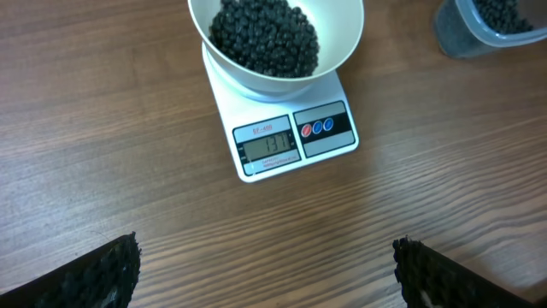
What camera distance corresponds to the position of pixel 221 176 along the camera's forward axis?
315 mm

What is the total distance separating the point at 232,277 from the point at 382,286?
0.18 meters

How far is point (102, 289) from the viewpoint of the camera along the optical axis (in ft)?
0.26

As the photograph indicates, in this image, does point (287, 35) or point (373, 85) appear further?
point (373, 85)

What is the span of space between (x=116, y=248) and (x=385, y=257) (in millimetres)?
322

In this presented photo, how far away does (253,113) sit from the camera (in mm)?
312

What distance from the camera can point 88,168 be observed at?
29.1 cm

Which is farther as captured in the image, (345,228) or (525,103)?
(525,103)

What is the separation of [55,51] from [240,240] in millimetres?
297

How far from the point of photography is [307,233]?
320 millimetres

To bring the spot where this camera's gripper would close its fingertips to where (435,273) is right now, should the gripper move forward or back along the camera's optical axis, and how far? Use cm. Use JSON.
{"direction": "back", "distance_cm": 1.7}

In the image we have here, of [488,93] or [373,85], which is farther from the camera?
[488,93]

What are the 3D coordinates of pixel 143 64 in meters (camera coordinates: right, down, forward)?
(-0.155, -0.106, 0.324)

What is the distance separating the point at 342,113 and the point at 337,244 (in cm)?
15.5

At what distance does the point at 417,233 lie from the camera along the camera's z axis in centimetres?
34.6

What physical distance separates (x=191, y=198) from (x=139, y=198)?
5.3cm

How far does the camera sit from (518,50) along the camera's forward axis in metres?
0.44

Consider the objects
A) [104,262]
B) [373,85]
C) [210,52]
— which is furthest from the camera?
[373,85]

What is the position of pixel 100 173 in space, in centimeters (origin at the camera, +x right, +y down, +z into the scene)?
(-18.5, 2.0, 29.2)

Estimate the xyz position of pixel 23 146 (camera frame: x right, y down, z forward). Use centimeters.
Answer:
(-26.0, -0.8, 28.4)

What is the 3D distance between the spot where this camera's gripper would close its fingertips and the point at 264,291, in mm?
233

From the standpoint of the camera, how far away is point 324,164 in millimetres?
340

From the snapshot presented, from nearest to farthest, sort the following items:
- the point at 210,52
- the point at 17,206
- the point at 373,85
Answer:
the point at 210,52 → the point at 17,206 → the point at 373,85

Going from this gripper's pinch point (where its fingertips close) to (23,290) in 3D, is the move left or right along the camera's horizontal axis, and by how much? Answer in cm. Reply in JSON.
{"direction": "left", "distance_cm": 5.2}

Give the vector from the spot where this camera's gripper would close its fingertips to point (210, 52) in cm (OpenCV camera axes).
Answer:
(-5.6, -12.4, 15.1)

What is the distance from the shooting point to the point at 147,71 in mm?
324

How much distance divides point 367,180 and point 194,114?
0.737ft
